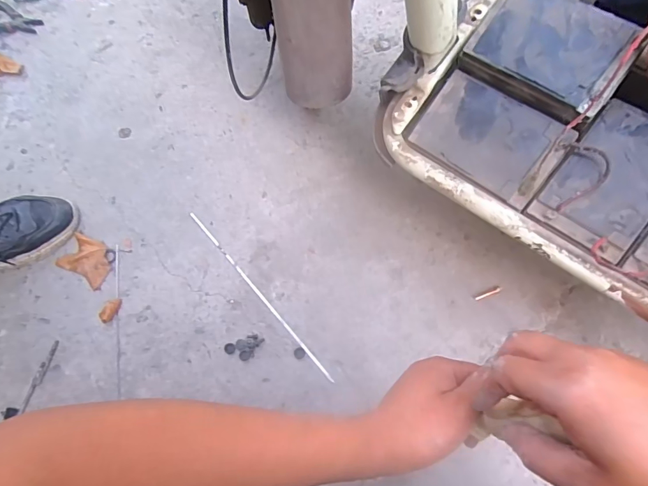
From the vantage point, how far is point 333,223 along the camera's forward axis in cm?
65.7

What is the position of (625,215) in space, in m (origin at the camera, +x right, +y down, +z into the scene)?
(0.298, -0.027, 0.408)

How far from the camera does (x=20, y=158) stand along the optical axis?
73.4 centimetres

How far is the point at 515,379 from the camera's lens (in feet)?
0.76

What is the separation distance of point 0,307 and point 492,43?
0.78m

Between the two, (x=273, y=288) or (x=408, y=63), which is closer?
(x=408, y=63)

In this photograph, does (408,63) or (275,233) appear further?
(275,233)

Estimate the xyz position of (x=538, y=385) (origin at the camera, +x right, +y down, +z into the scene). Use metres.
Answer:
(0.112, 0.075, 0.217)

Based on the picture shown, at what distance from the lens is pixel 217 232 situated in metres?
0.67

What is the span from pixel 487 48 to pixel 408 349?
38.9 cm

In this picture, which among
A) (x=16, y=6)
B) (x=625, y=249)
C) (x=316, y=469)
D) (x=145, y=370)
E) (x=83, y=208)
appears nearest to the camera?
(x=316, y=469)

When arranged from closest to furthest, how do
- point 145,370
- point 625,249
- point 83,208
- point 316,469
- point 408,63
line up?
point 316,469
point 625,249
point 408,63
point 145,370
point 83,208

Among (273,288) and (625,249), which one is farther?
(273,288)

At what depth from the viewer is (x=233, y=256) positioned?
65.1cm

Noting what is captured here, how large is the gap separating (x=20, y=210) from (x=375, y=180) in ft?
1.86

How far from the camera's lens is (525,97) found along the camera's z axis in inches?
17.05

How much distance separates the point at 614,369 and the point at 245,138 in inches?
25.52

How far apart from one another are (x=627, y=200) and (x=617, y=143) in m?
0.06

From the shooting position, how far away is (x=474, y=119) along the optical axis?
0.45 m

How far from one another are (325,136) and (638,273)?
49.3 centimetres

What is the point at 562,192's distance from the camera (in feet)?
1.39

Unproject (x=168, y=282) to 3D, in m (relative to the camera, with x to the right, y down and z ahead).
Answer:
(-0.242, 0.062, 0.639)

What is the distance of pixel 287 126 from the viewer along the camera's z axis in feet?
2.43
